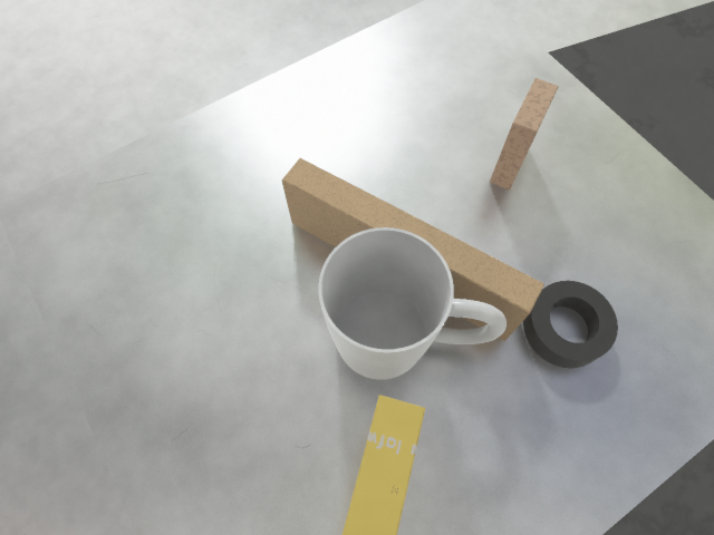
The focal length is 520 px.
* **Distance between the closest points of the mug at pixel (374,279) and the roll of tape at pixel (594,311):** 3.6 cm
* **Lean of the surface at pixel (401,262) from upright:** 3°
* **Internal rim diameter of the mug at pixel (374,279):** 6.9 cm
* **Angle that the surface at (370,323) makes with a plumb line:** 90°
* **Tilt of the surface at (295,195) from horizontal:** 90°
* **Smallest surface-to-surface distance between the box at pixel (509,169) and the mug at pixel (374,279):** 11.7 cm
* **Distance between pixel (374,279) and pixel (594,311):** 14.8 cm
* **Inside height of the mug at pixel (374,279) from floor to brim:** 7.9 cm
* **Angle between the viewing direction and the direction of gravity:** 25°
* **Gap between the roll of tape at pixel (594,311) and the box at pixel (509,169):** 8.7 cm
